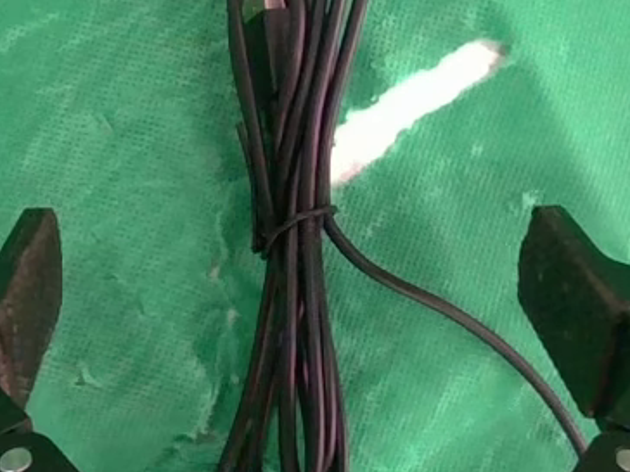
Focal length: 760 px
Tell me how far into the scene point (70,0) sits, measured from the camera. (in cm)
14.6 cm
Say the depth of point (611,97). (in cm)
16.6 cm
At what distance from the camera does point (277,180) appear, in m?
0.147 m
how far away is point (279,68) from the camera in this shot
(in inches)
5.7 in
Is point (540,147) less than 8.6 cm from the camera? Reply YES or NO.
NO
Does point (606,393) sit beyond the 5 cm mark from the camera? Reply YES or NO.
YES
